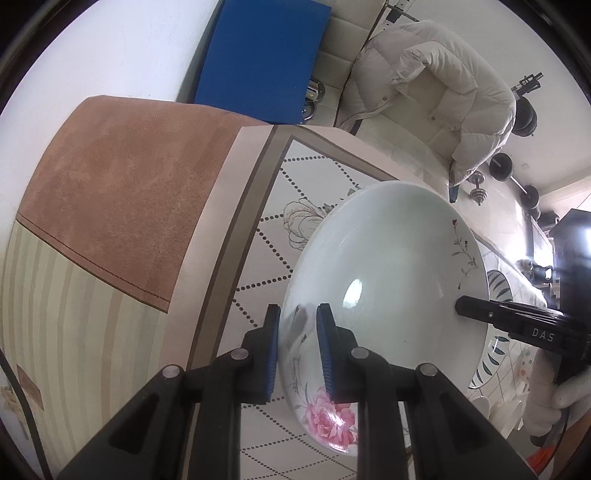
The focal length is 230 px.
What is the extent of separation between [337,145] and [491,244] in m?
0.333

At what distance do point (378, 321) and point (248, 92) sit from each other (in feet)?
1.914

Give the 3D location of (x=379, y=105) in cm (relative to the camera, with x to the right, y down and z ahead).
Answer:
(26.3, -46.8, 58.2)

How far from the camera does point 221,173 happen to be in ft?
0.675

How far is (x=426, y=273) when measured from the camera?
0.174m

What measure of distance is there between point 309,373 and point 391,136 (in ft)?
2.478

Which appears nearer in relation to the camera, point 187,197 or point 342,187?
point 187,197

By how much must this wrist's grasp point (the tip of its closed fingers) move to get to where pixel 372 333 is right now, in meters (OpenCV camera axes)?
(0.060, 0.030, 0.033)

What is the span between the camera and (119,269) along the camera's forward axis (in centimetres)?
17.2

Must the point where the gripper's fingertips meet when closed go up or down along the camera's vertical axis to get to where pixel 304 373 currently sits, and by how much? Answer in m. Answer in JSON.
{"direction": "down", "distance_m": 0.043}

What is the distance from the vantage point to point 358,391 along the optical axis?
0.062m

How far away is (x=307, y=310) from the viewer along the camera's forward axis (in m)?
0.135

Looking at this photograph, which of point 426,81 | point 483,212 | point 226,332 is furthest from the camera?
point 483,212

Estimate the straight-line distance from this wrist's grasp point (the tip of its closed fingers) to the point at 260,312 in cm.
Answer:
7.9

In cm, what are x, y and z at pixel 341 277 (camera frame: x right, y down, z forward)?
(3.1, 1.8, 15.6)

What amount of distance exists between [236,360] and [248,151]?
0.200 meters

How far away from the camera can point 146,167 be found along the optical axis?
191 millimetres

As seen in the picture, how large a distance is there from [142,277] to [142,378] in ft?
0.342

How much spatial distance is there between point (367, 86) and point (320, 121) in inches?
7.99

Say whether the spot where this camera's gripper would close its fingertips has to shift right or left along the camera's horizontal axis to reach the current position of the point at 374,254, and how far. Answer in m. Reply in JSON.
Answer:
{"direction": "right", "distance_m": 0.058}

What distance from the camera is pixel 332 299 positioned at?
0.153m

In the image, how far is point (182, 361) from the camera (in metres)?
0.175

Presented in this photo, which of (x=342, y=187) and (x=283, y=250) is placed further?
(x=342, y=187)

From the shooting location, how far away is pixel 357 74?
0.539 meters

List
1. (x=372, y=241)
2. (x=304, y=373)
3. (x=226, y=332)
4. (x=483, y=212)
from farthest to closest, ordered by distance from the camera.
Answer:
(x=483, y=212) > (x=226, y=332) > (x=372, y=241) > (x=304, y=373)

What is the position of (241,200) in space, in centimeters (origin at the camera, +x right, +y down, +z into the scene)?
(-5.3, -4.8, 20.9)

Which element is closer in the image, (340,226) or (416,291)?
(340,226)
